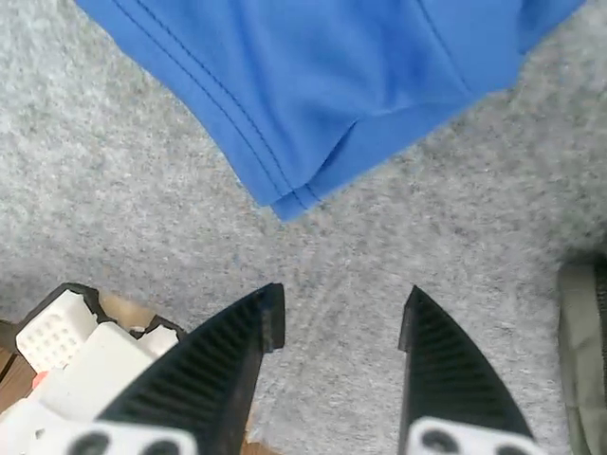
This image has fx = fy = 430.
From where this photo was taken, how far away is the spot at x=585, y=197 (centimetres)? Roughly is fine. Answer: 16
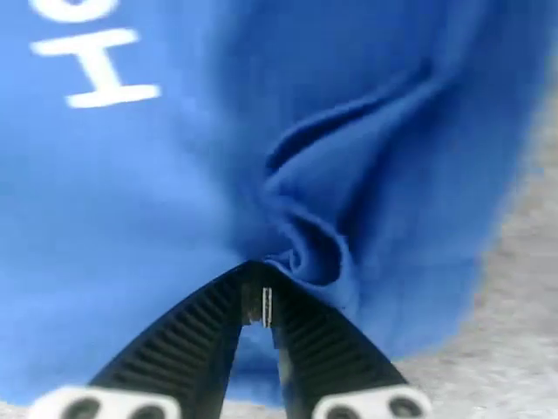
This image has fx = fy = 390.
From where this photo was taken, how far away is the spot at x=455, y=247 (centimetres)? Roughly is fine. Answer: 13
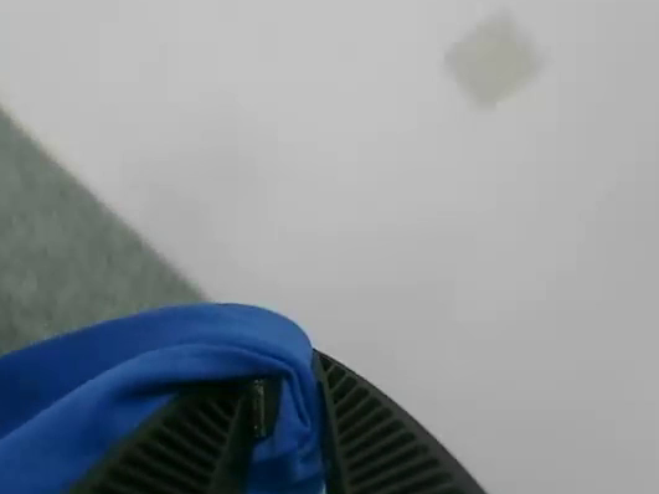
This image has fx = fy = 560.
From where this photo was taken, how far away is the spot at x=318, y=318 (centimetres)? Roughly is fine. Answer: 61
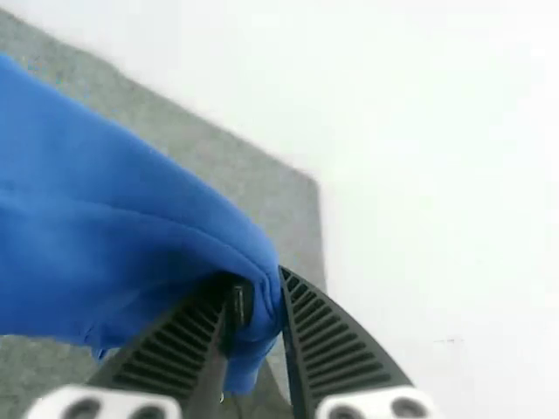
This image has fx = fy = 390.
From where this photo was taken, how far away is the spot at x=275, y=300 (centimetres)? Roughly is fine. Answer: 12
